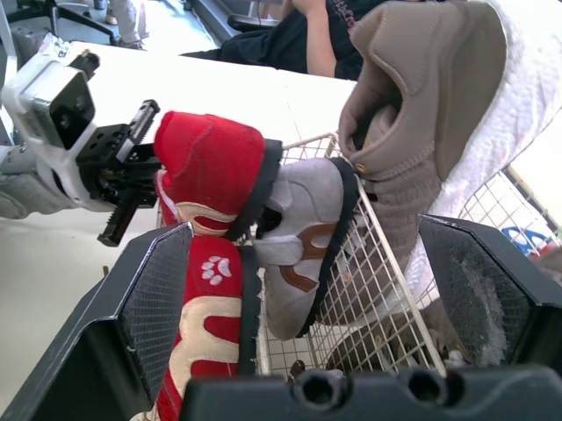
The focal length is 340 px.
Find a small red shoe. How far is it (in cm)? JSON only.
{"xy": [219, 161], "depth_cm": 17.7}
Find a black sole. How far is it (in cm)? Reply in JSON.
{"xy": [252, 210], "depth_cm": 19.2}
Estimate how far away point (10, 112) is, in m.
0.196
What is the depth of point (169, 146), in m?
0.174
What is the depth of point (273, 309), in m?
0.263
